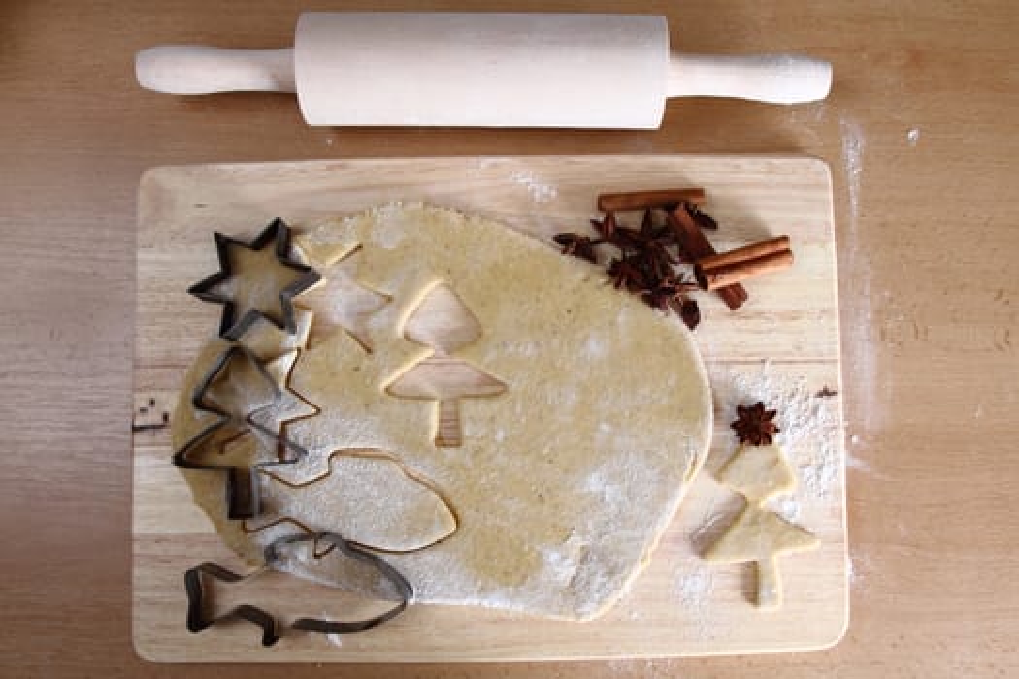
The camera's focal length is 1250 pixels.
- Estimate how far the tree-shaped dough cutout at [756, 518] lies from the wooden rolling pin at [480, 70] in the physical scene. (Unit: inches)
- 12.0 in
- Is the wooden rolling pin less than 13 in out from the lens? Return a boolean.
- false
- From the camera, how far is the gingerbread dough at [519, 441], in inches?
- 29.0 in
